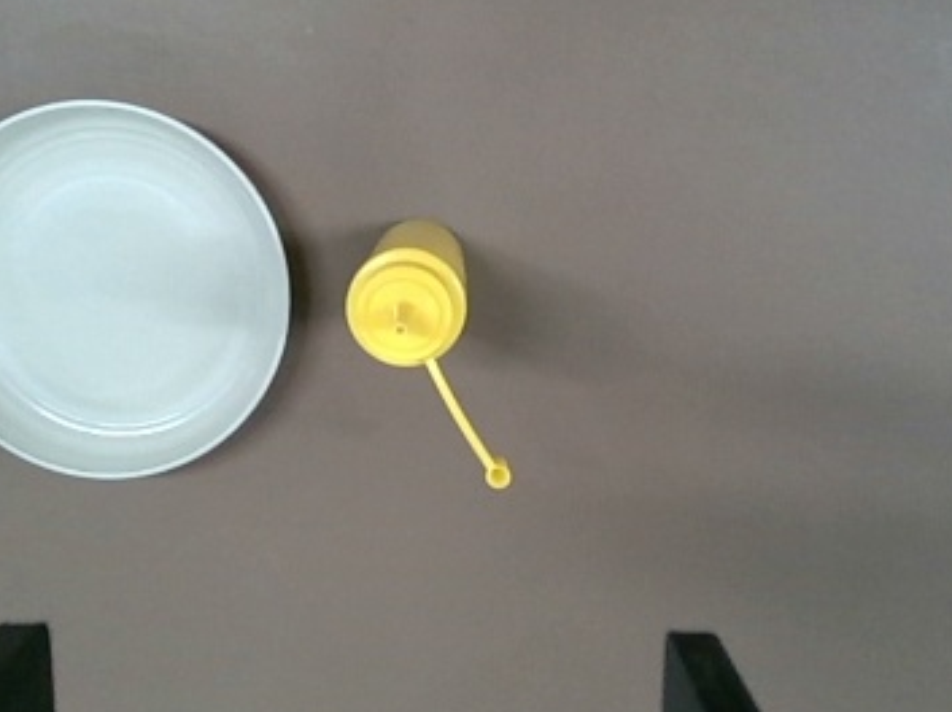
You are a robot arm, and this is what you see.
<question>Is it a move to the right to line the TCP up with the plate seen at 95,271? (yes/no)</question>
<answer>No.</answer>
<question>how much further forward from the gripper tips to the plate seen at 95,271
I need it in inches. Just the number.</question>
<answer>15.5</answer>
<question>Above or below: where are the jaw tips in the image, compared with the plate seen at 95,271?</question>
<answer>Below.</answer>
